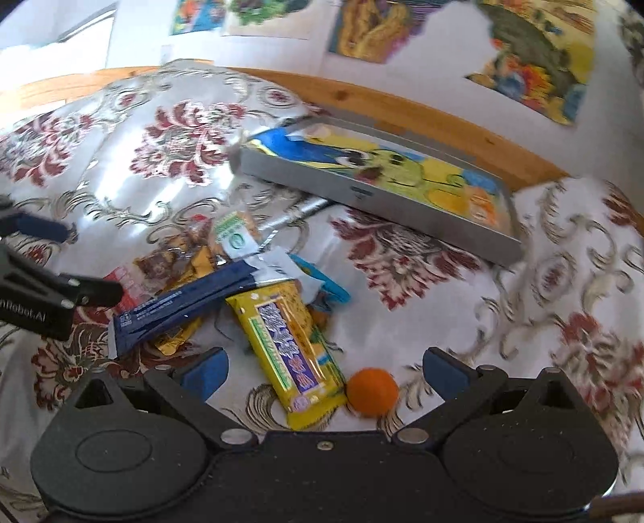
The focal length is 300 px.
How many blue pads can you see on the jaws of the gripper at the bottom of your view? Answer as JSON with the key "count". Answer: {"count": 2}
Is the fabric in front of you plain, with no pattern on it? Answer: No, the fabric has a floral and scroll pattern.
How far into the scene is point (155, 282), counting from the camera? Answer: 24 cm.
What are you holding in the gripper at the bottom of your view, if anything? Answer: I'm not holding anything; the gripper's jaws are open.
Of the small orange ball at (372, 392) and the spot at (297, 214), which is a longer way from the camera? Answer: The spot at (297, 214).
